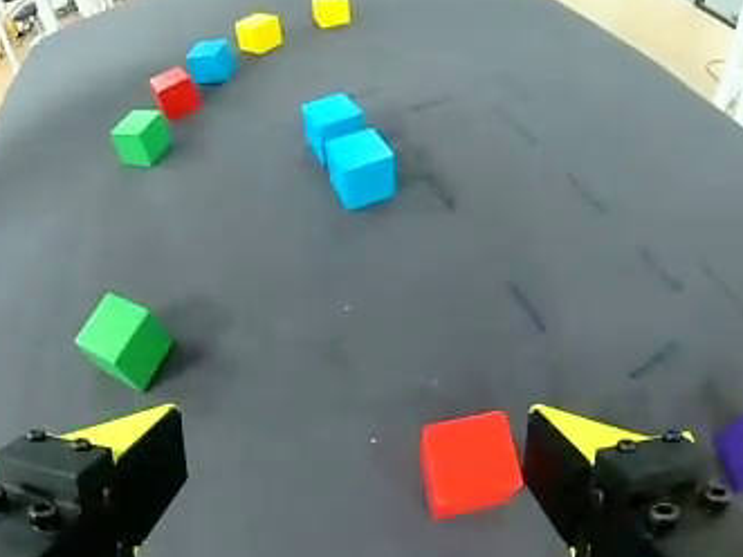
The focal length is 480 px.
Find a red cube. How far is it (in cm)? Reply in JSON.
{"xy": [470, 454], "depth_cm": 14.7}
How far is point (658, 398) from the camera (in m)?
0.18
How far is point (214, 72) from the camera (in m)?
0.37
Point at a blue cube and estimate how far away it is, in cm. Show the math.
Position in the image: (360, 160)
Endpoints: (352, 133), (373, 202)
Size in pixels = √((373 − 352)² + (202 − 133)²) = 72 px
Physical size ≈ 4.1 cm
Depth = focal length × physical size / size in pixels = 480 × 4.1 / 72 = 27.3 cm
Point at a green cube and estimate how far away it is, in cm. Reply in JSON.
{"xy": [124, 340], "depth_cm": 18.5}
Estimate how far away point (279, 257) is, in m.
0.25
